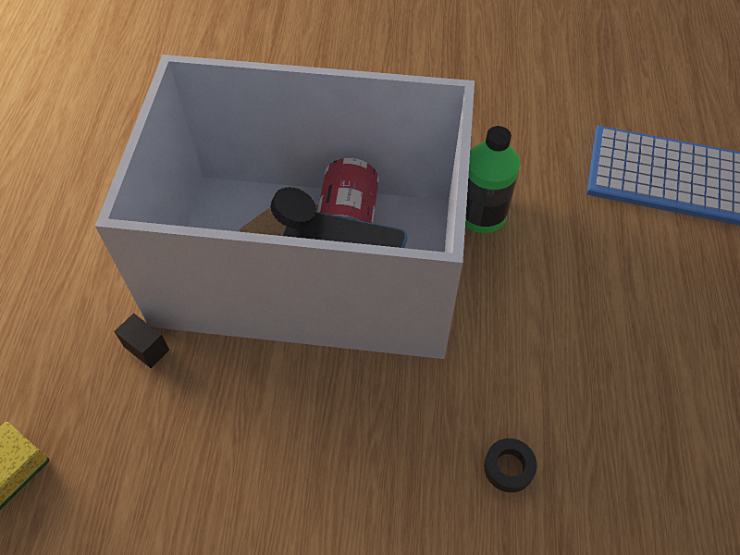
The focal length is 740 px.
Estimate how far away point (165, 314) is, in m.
0.916
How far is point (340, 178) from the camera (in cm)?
96.1
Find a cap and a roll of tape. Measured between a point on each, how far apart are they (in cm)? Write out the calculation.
Cap: at (293, 207), depth ≈ 90.0 cm
Roll of tape: at (514, 450), depth ≈ 84.7 cm
Offset across the image ≈ 38.4 cm
Depth offset = 90.0 - 84.7 = 5.3 cm
Distance = sqrt(offset across the image^2 + depth offset^2) = sqrt(38.4^2 + 5.3^2) = 38.8 cm
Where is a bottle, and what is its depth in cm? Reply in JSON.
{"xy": [491, 181], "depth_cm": 93.5}
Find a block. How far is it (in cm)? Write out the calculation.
Location: (141, 340)
Edge pixels: (121, 323), (162, 356)
Apparent size = sqrt((162 - 121)^2 + (356 - 323)^2) = 53 px
True size ≈ 6.3 cm
Distance from the camera = focal length * true size / apparent size = 740 * 6.3 / 53 = 88.0 cm
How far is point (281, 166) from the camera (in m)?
1.036
